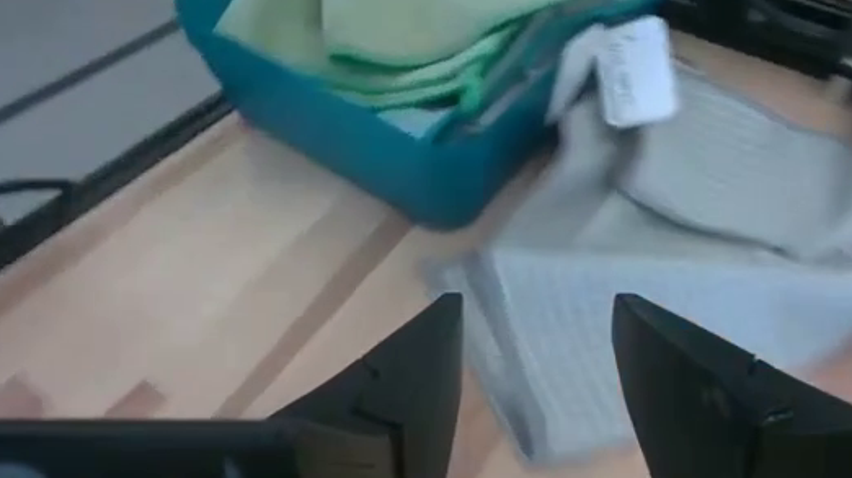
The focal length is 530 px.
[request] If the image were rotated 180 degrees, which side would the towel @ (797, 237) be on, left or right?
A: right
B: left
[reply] B: left
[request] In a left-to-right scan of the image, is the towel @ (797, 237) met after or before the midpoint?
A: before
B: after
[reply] B: after
